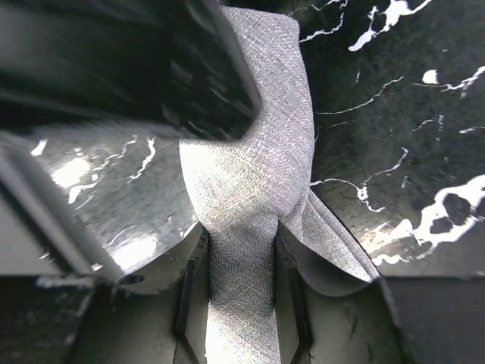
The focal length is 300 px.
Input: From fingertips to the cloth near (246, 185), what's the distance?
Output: 4.4 centimetres.
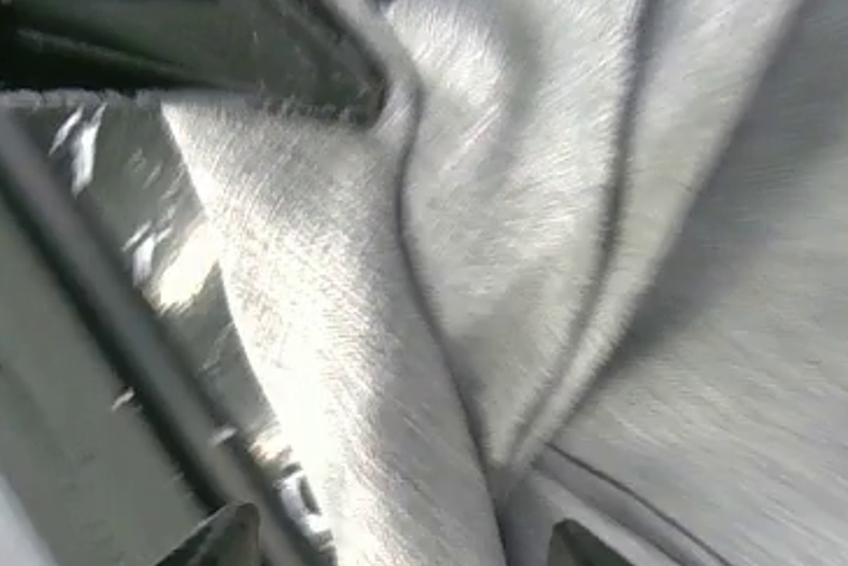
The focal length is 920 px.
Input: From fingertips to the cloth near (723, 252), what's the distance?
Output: 7.5 centimetres.
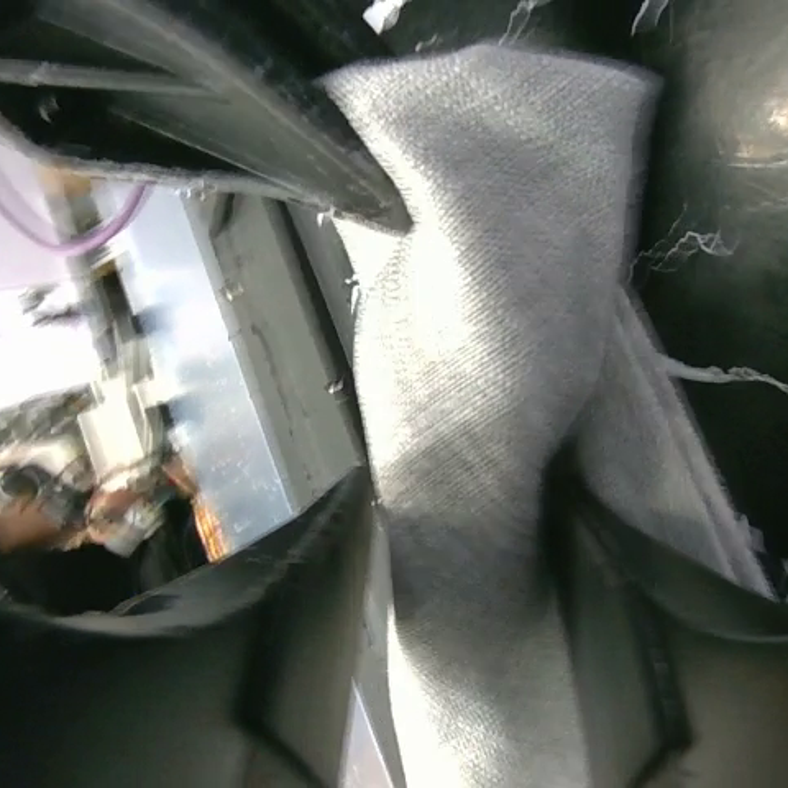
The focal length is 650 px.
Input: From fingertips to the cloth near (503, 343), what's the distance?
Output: 5.1 centimetres.
